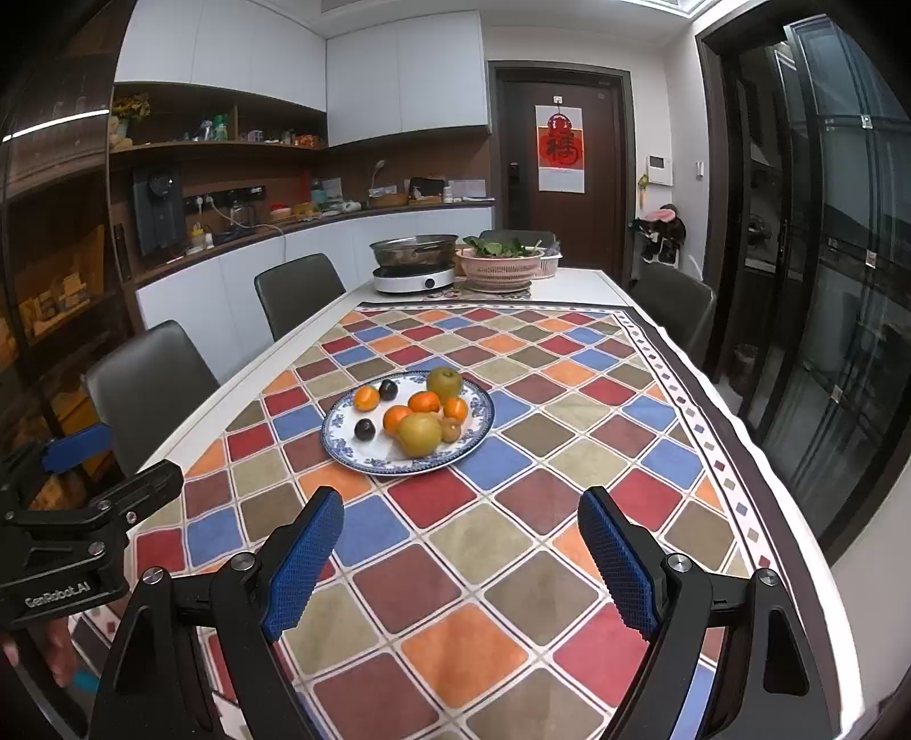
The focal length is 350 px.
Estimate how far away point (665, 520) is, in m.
0.281
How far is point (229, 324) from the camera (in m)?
1.091
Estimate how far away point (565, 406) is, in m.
0.458
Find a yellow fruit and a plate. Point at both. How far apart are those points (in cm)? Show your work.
Yellow fruit: at (419, 432), depth ~ 36.3 cm
Plate: at (381, 456), depth ~ 38.4 cm
Offset in the image plane ~ 5.5 cm
Depth offset = 38.4 - 36.3 = 2.1 cm
Total distance = sqrt(offset in the image plane**2 + depth offset**2) = sqrt(5.5**2 + 2.1**2) = 5.9 cm
